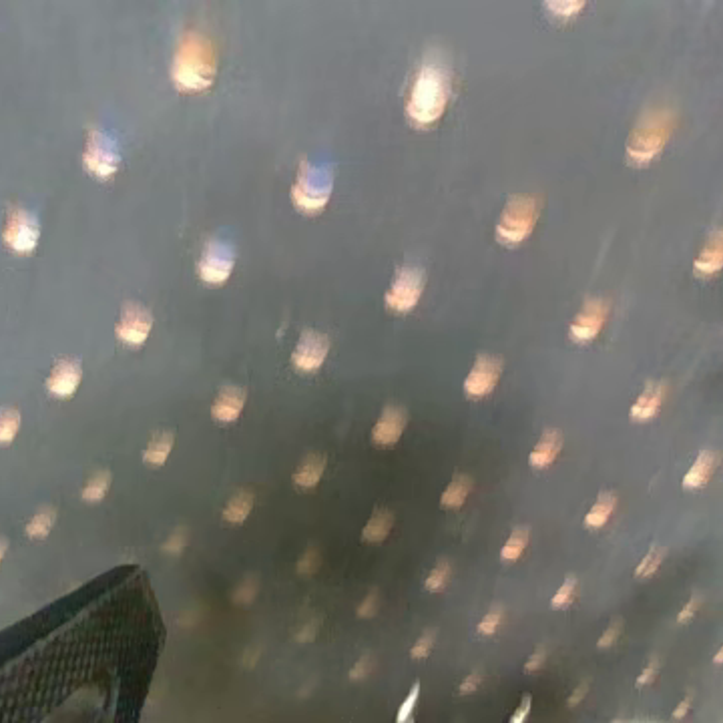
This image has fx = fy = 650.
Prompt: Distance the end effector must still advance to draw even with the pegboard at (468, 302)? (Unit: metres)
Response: 0.015 metres

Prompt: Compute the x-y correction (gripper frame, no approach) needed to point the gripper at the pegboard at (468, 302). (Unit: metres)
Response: right by 0.001 metres and up by 0.042 metres

